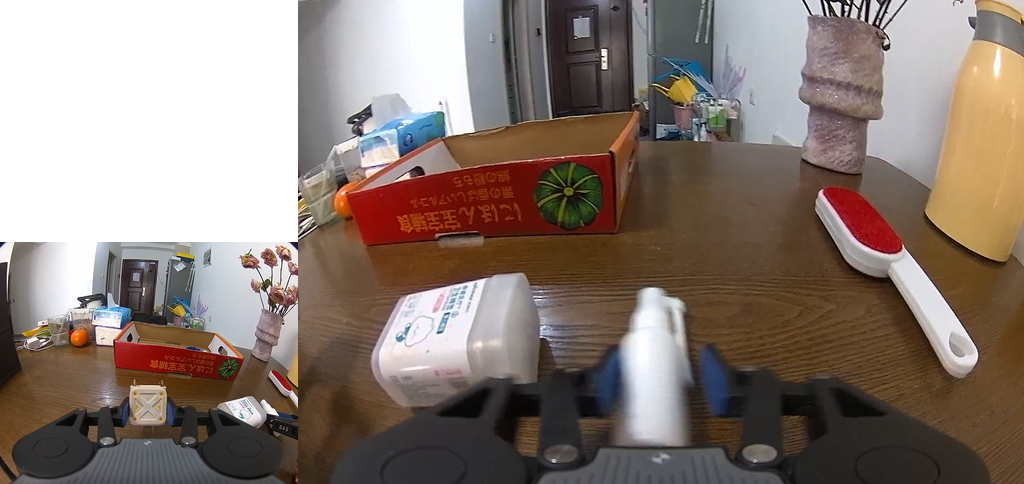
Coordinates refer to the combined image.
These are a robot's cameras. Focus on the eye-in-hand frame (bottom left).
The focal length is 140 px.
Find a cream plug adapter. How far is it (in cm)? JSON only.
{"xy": [148, 406], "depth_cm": 12.4}
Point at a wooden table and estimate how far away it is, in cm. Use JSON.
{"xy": [65, 381], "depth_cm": 27.0}
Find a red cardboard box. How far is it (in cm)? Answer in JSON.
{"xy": [168, 363], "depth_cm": 32.1}
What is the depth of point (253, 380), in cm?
34.4
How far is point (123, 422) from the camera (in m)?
0.097
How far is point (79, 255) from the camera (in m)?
1.821
